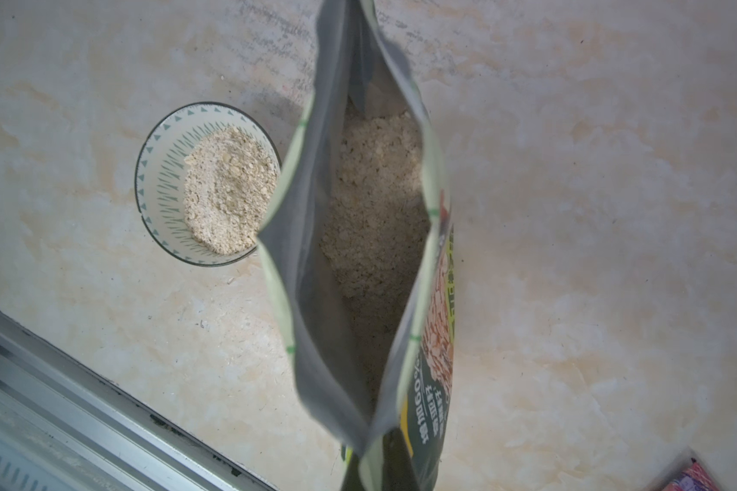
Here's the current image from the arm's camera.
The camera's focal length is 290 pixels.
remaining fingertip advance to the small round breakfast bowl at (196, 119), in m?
0.187

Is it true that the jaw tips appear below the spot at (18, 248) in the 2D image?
yes

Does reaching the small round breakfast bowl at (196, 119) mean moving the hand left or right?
left

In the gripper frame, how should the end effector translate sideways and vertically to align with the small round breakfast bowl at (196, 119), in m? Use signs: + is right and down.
(-0.150, -0.083)

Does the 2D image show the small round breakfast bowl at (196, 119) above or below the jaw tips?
above

